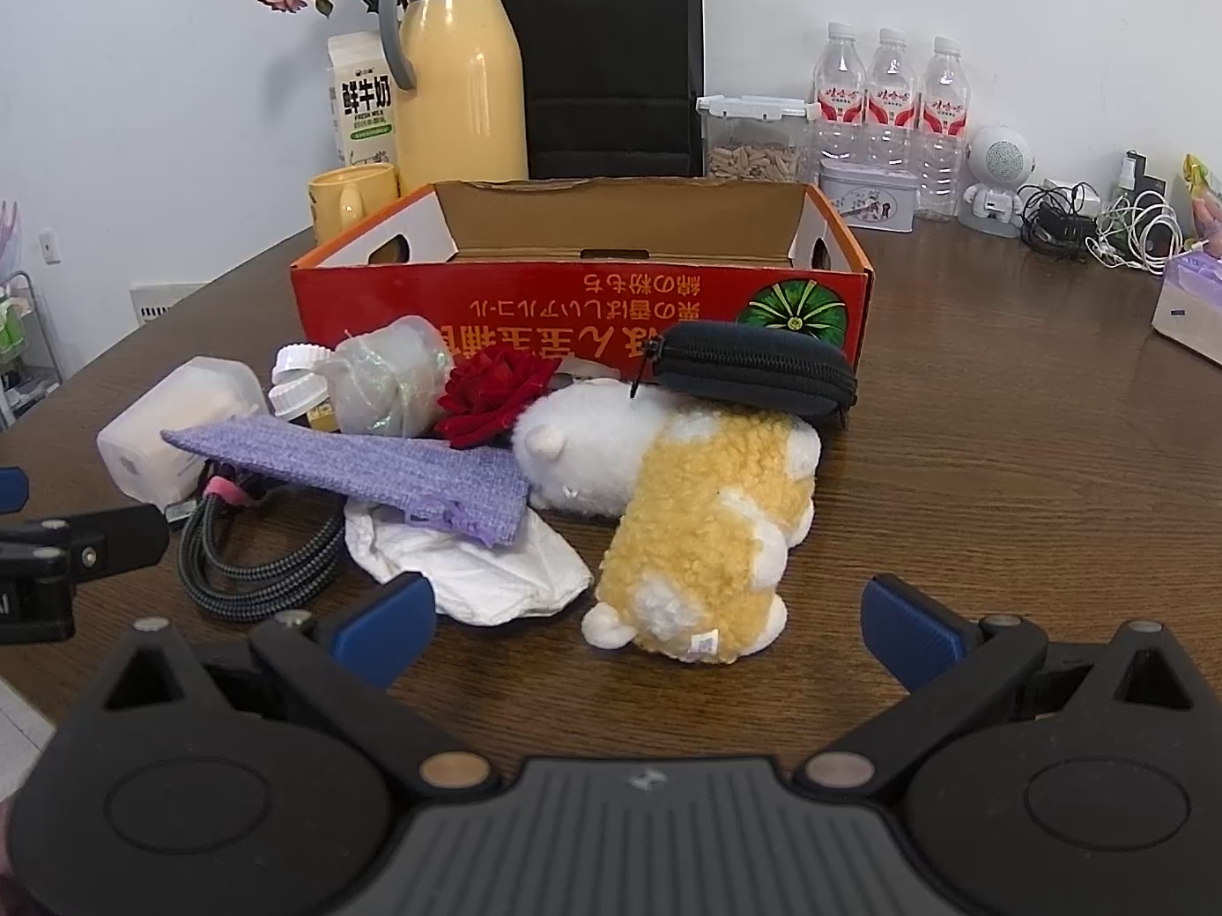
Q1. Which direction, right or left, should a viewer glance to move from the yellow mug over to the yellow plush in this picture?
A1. right

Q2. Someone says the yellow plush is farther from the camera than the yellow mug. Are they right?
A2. no

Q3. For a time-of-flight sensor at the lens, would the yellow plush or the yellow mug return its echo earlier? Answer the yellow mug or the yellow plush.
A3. the yellow plush

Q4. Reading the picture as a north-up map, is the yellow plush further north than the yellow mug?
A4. no

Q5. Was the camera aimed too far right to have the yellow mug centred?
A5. yes

